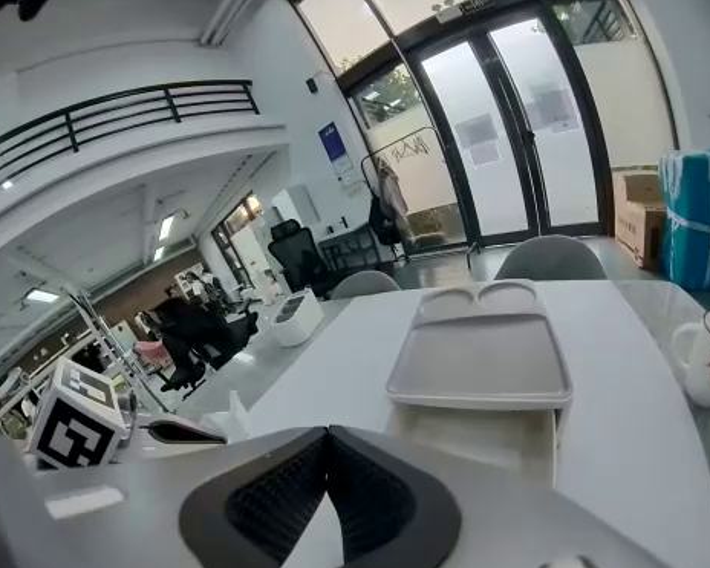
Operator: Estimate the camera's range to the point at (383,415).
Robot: about 1.0 ft
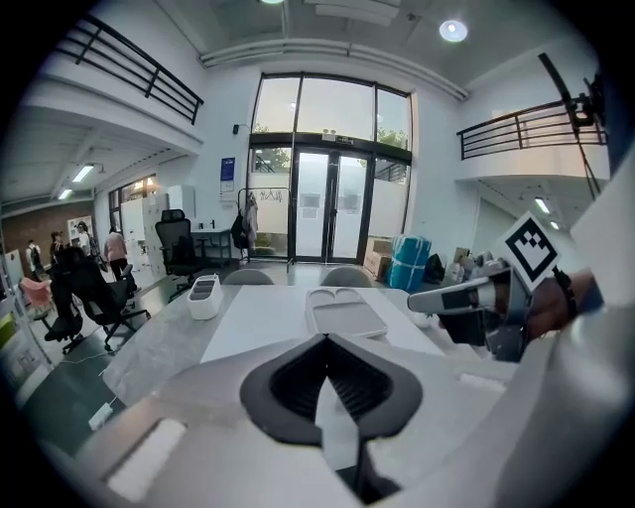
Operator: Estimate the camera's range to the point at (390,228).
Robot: about 10.1 ft
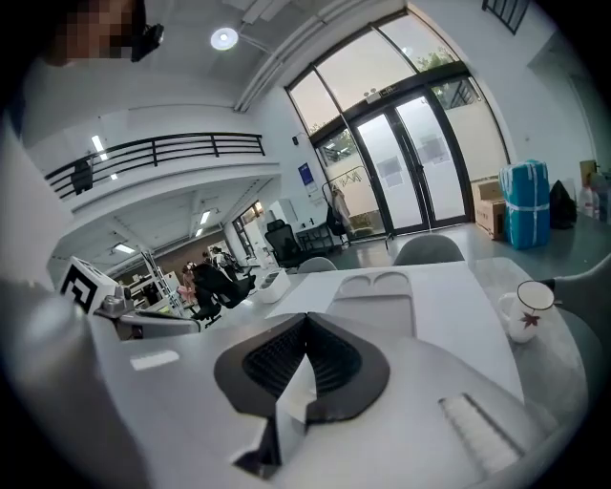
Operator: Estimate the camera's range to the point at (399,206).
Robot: about 7.7 ft
